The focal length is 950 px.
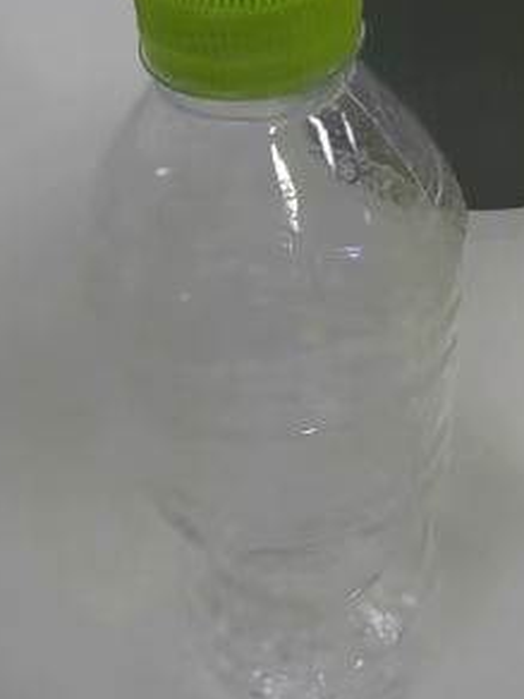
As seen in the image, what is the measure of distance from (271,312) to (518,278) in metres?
0.242

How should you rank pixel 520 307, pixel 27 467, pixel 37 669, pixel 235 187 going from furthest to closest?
pixel 520 307, pixel 27 467, pixel 37 669, pixel 235 187

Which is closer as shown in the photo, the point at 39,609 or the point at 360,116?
the point at 360,116

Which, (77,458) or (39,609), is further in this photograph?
(77,458)

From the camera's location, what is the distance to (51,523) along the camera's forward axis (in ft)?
1.013

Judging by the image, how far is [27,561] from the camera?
0.301 m

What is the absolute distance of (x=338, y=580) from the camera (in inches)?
7.91

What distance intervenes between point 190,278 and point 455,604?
17.6cm

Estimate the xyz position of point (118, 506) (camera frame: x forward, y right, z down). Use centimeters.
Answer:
(31.1, -4.6, 5.0)

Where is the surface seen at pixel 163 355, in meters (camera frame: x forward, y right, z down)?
(0.146, -0.015, 0.001)

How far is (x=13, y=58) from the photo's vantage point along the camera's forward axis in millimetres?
504

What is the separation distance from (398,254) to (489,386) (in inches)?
7.73

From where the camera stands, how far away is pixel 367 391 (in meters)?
0.151

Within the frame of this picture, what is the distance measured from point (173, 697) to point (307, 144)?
0.189 m

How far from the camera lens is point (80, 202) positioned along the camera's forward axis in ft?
1.363

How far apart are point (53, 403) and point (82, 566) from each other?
67mm

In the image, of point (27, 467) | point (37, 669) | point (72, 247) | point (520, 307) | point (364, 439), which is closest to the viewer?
point (364, 439)

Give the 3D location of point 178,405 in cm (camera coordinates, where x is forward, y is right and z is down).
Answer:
(15.4, -1.3, 0.9)

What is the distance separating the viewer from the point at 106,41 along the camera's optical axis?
0.506 meters

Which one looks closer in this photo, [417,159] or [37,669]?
[417,159]

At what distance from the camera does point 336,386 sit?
0.484 feet

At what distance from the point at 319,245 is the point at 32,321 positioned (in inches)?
10.04

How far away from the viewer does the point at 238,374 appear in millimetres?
145
